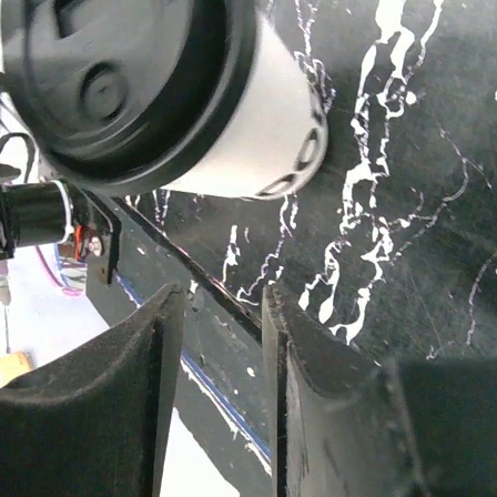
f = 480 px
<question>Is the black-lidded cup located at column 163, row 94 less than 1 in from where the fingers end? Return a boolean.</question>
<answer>false</answer>
